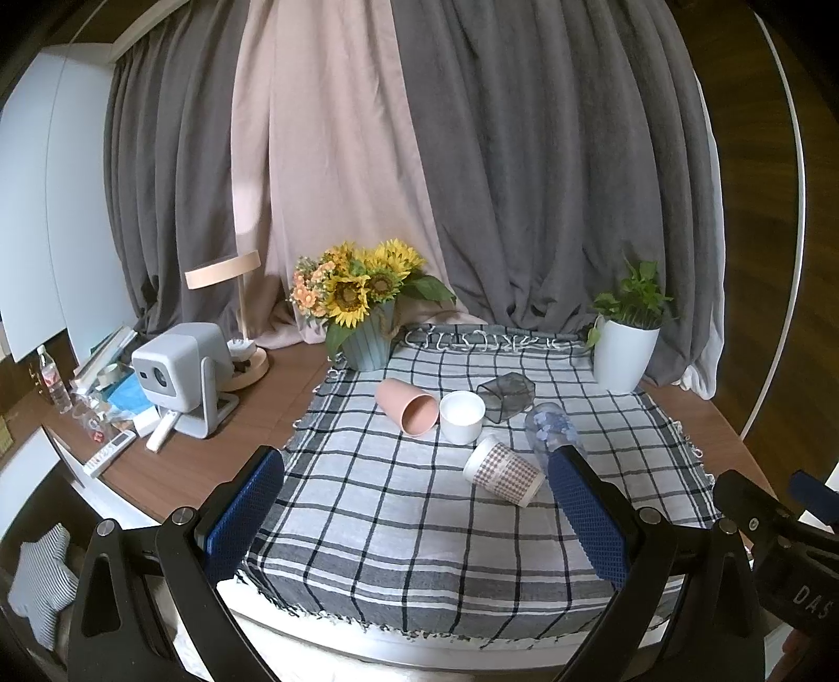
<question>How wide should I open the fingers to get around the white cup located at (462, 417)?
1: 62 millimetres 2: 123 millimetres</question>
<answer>1</answer>
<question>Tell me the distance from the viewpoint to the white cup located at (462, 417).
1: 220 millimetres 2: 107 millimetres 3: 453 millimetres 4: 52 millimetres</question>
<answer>3</answer>
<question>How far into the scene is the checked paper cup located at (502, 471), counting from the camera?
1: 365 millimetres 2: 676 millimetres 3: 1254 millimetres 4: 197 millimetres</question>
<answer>1</answer>
